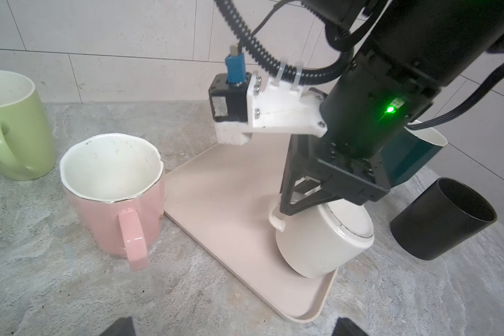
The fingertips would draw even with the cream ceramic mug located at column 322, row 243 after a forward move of 5 inches.
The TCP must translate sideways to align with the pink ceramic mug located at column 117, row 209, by 4 inches to the left.
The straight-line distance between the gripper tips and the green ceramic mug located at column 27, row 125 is 12 inches.
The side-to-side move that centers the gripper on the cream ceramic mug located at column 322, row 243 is 4 inches to the right.
